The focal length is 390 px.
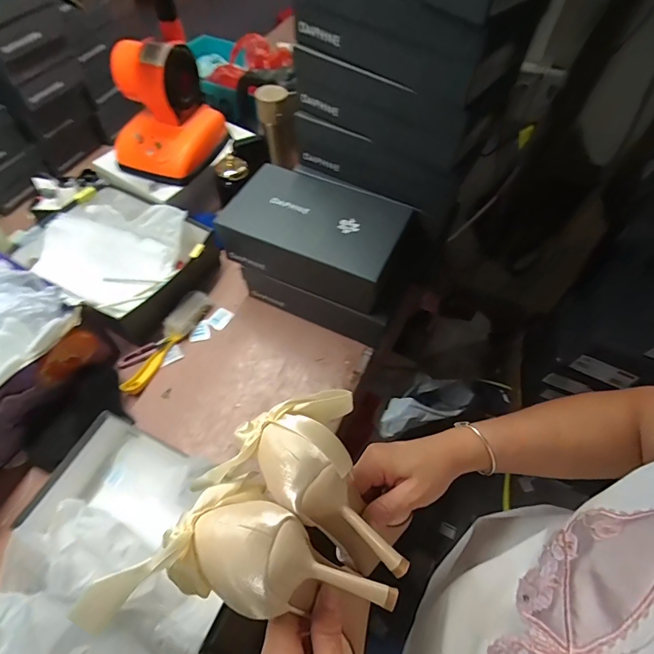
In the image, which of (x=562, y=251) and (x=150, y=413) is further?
(x=562, y=251)

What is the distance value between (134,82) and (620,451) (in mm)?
978

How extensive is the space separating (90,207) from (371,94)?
24.09 inches

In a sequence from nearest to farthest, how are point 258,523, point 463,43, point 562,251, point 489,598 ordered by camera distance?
point 258,523
point 489,598
point 463,43
point 562,251

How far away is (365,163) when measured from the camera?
66.0cm

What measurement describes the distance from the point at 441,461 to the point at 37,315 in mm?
602

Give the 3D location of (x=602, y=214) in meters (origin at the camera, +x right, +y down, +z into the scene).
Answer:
(0.580, -0.236, 0.819)

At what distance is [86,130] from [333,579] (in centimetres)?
122.9

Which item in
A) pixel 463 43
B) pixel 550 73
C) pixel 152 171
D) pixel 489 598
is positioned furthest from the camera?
pixel 152 171

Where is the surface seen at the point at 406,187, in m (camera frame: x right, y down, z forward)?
(0.138, -0.241, 0.670)

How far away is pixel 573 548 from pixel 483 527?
18.6 cm

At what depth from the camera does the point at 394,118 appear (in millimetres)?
560

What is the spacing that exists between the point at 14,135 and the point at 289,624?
43.40 inches

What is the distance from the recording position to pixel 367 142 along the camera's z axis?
0.62 m

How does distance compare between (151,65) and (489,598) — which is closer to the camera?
(489,598)

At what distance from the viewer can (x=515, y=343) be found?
103.4cm

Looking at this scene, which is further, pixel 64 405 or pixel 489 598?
pixel 64 405

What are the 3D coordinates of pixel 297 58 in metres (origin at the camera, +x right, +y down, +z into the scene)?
(-0.046, -0.414, 0.599)

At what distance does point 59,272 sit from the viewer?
0.78 metres

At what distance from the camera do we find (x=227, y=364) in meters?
0.73

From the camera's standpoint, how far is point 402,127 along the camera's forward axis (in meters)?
0.56

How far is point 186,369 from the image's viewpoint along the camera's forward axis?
722mm

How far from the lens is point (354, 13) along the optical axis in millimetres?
501
